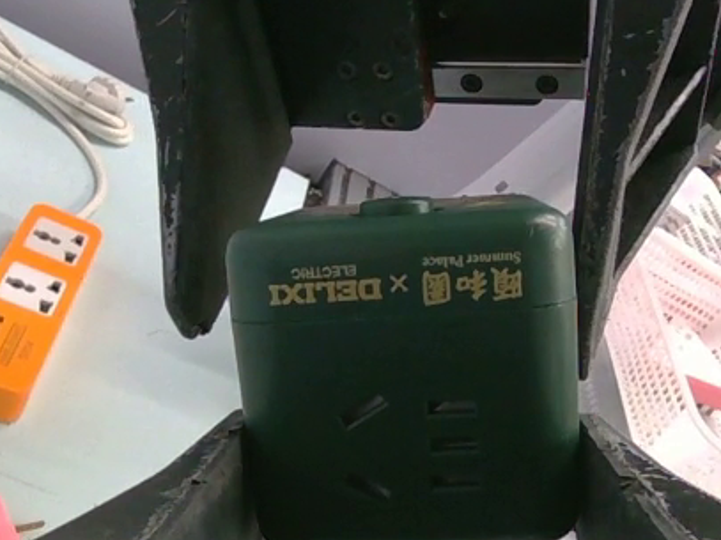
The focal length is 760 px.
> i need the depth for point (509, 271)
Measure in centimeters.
Approximately 11.6 cm
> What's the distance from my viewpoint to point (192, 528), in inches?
Approximately 3.6 in
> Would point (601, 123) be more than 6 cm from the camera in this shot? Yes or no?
Yes
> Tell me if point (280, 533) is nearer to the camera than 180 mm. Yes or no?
Yes
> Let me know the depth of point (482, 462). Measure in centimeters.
Approximately 11.9 cm
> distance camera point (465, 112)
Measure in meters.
Approximately 0.796 m
